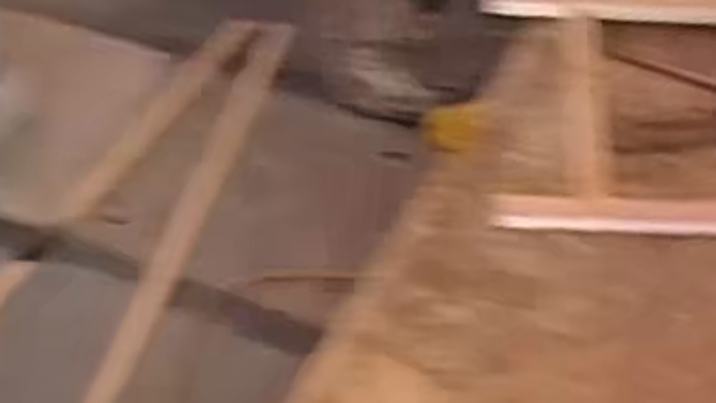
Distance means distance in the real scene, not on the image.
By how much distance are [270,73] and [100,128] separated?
33.7 centimetres

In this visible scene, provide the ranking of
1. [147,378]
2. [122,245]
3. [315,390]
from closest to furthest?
[315,390]
[147,378]
[122,245]

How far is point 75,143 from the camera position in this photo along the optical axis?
2147 millimetres

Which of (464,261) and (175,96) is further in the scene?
(175,96)

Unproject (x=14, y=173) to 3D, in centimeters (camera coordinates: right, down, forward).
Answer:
(-58.9, -4.7, 211.3)

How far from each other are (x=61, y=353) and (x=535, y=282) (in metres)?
1.06

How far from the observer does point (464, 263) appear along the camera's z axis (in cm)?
101.7

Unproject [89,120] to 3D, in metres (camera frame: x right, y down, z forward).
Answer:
(-0.472, -0.142, 2.156)

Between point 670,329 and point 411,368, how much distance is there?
21.7cm

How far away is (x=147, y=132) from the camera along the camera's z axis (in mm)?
2195

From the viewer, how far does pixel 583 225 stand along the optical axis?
40.88 inches

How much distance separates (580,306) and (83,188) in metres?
1.32

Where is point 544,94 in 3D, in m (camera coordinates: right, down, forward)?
(0.179, -0.102, 1.143)

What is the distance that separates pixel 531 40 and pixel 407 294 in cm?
33.7

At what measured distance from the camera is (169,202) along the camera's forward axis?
206.0 centimetres

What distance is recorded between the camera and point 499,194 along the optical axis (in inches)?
41.71

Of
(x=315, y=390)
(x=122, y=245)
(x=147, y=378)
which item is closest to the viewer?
(x=315, y=390)

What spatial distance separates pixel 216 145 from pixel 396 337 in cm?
120.3

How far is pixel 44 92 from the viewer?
2144mm

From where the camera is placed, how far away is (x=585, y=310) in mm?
979

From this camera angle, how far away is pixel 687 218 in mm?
1044

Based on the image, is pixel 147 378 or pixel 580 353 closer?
pixel 580 353
